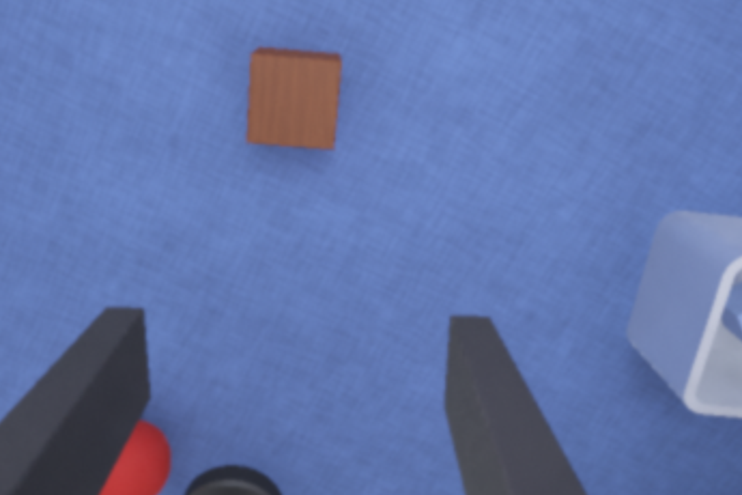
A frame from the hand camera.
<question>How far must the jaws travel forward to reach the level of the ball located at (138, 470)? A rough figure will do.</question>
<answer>10 inches</answer>
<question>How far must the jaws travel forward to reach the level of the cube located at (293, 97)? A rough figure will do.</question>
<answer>10 inches</answer>
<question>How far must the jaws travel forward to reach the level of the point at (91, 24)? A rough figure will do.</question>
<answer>12 inches</answer>
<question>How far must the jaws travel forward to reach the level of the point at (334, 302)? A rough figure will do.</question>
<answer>13 inches</answer>
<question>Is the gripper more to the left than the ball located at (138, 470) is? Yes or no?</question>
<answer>no</answer>
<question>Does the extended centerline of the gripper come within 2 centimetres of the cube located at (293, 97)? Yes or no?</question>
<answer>no</answer>
